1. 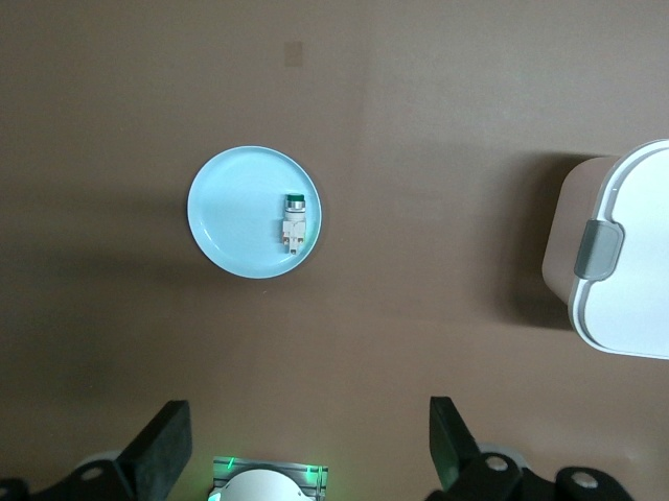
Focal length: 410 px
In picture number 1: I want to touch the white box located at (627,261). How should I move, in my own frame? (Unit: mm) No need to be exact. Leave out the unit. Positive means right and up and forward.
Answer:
[322, 31, 272]
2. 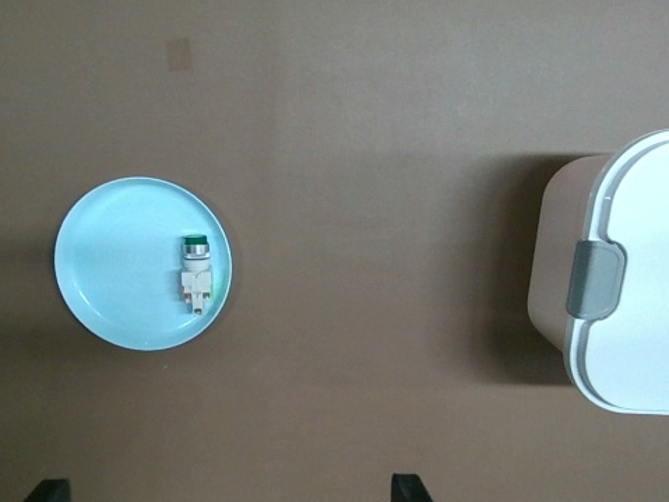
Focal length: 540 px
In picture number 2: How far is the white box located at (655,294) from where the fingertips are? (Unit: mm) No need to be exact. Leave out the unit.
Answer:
433
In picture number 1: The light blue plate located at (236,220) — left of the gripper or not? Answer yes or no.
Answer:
yes
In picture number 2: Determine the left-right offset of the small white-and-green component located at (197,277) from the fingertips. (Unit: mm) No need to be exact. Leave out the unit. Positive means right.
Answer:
-63
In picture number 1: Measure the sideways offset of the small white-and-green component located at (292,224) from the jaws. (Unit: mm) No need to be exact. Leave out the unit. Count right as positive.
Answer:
-50
